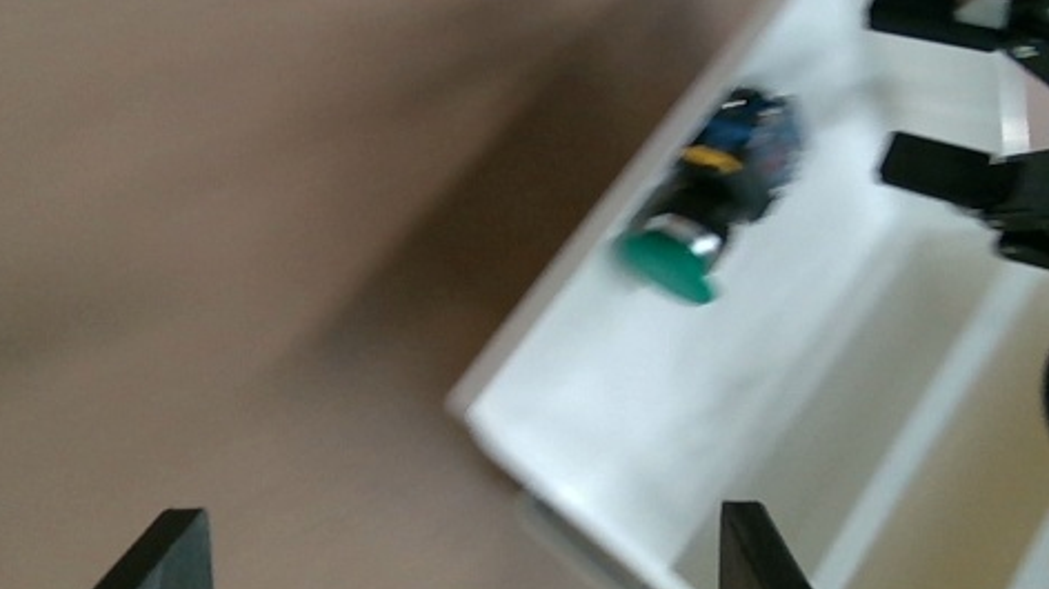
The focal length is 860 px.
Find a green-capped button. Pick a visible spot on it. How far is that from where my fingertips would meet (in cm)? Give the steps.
Where the fingertips would meet: pixel (470, 524), depth: about 16.4 cm
Green-capped button: pixel (707, 223), depth: about 34.1 cm
Forward = object depth - fingertip depth = 34.1 - 16.4 = 17.7 cm
Right of the fingertips: about 8.3 cm
Down from the fingertips: about -5.2 cm
Distance = sqrt(forward^2 + right^2 + down^2) = sqrt(17.7^2 + 8.3^2 + (-5.2)^2) = 20.2 cm
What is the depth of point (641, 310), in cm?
38.7
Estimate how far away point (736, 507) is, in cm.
14.2
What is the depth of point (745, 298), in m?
0.427
